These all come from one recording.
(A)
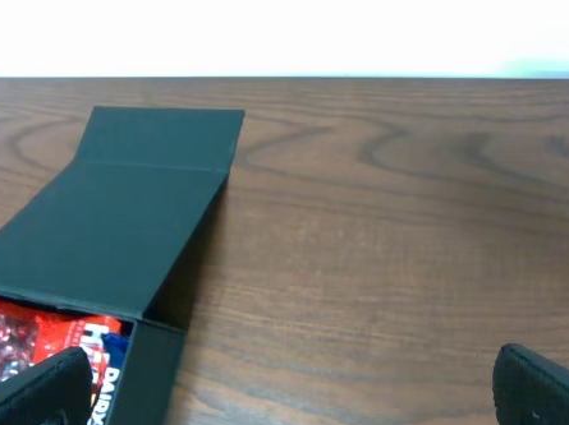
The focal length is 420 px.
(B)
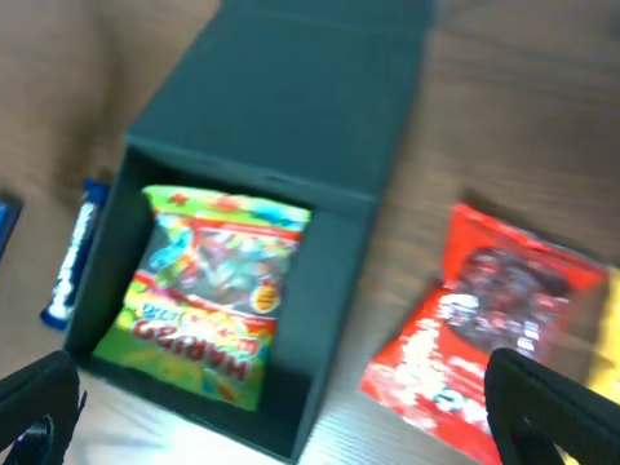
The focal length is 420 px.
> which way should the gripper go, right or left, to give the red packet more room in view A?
right
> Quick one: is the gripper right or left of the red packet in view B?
left
